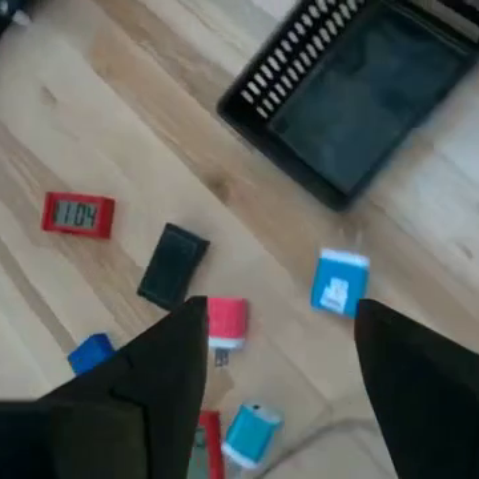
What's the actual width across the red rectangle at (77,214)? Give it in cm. I'd say 3.4 cm.
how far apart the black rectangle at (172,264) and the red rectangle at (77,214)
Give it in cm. That's roughly 10.3 cm.
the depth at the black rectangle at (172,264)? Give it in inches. Maybe 13.1 in.
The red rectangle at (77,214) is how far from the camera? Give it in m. It's roughly 0.369 m from the lens.
